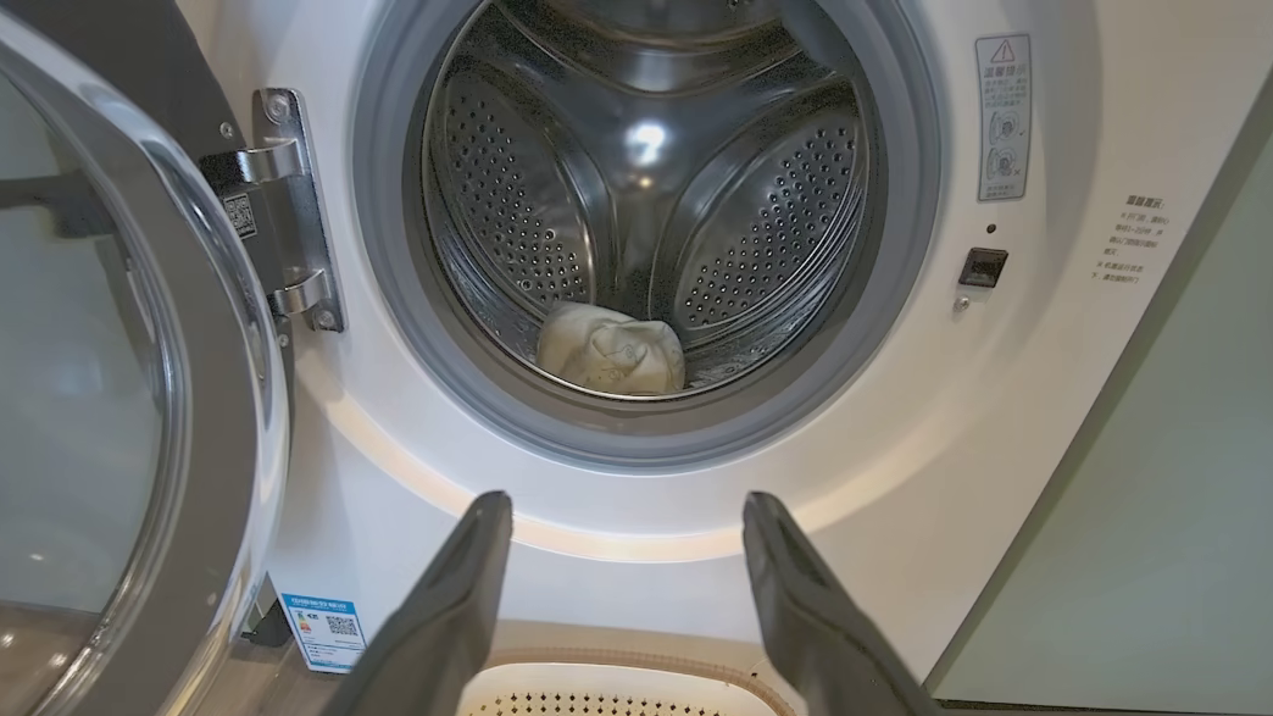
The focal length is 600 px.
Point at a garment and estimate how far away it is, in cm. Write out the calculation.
Pixel: (609, 351)
Opposite edges: (539, 335), (686, 370)
Apparent size = √((686 - 539)² + (370 - 335)²) = 151 px
True size ≈ 14.3 cm
Distance from the camera = focal length × true size / apparent size = 600 × 14.3 / 151 = 56.8 cm
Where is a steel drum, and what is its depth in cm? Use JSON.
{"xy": [645, 182], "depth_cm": 66.6}
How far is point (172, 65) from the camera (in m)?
0.24
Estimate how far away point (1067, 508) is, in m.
0.41
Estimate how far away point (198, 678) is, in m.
0.23
